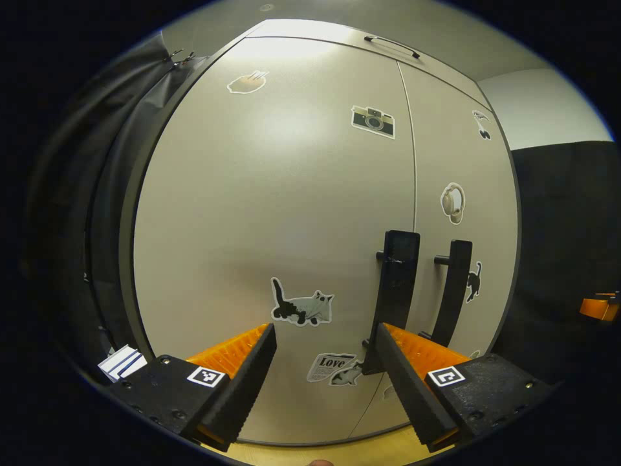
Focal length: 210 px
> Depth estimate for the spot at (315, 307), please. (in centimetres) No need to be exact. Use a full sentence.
In this image, the depth of the spot at (315, 307) is roughly 15 centimetres.
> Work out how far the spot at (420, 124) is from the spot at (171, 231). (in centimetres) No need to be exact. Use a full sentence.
The segment joining the spot at (420, 124) and the spot at (171, 231) has a length of 27 centimetres.
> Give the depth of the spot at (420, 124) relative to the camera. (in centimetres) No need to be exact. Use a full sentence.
From the look of it, the spot at (420, 124) is 18 centimetres from the camera.
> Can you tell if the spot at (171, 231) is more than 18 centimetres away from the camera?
no
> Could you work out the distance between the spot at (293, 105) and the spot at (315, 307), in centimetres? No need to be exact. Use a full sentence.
The segment joining the spot at (293, 105) and the spot at (315, 307) has a length of 20 centimetres.
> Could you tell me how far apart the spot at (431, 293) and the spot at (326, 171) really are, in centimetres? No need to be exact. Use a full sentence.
Taking depth into account, the spot at (431, 293) and the spot at (326, 171) are 17 centimetres apart.
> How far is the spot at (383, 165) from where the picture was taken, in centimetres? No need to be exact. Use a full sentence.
Along the camera's viewing axis, the spot at (383, 165) is 17 centimetres out.
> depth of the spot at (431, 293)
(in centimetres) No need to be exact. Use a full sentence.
The z-distance from the camera to the spot at (431, 293) is 17 centimetres.
